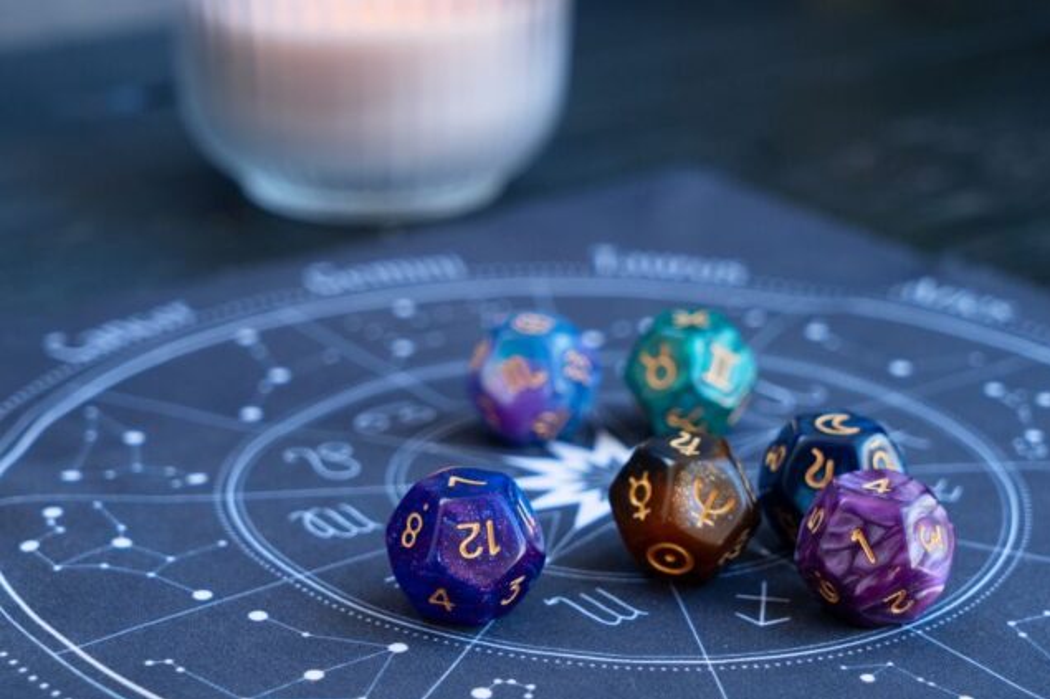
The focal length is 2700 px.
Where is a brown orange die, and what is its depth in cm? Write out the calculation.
Location: (683, 506)
Edge pixels: (650, 440), (716, 570)
Size in pixels = √((716 − 650)² + (570 − 440)²) = 146 px
True size ≈ 2.0 cm
Depth = focal length × true size / size in pixels = 2700 × 2.0 / 146 = 37.0 cm
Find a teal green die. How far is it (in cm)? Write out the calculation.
Location: (692, 372)
Edge pixels: (652, 324), (735, 422)
Size in pixels = √((735 − 652)² + (422 − 324)²) = 128 px
True size ≈ 1.9 cm
Depth = focal length × true size / size in pixels = 2700 × 1.9 / 128 = 40.1 cm
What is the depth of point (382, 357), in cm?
43.7
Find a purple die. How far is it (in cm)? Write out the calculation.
Location: (465, 546)
Edge pixels: (457, 466), (472, 623)
Size in pixels = √((472 − 457)² + (623 − 466)²) = 158 px
True size ≈ 2.0 cm
Depth = focal length × true size / size in pixels = 2700 × 2.0 / 158 = 34.2 cm
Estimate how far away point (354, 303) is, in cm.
45.7
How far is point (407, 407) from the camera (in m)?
0.419
